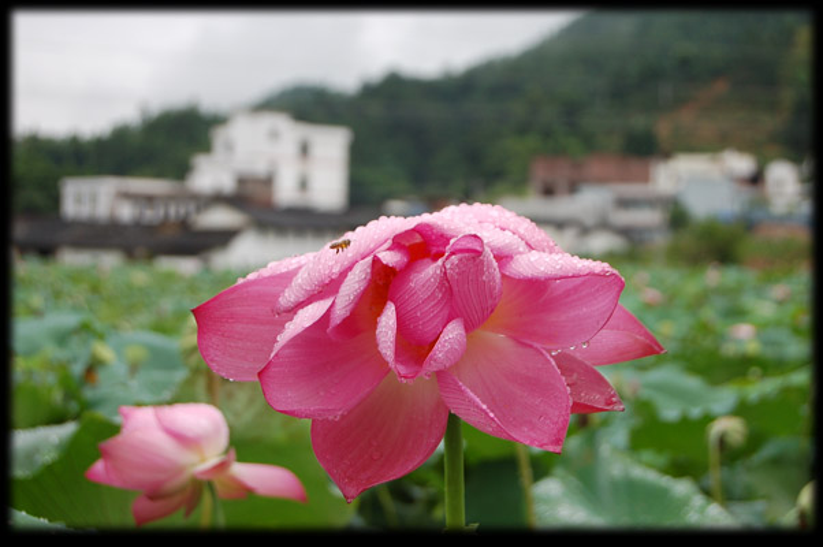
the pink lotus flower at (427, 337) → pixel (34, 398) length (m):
0.340
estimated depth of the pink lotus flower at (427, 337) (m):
0.569
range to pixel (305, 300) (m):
0.570
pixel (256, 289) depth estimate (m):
0.579
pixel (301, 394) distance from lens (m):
0.567
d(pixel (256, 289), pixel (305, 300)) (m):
0.027
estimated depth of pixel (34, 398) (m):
0.782
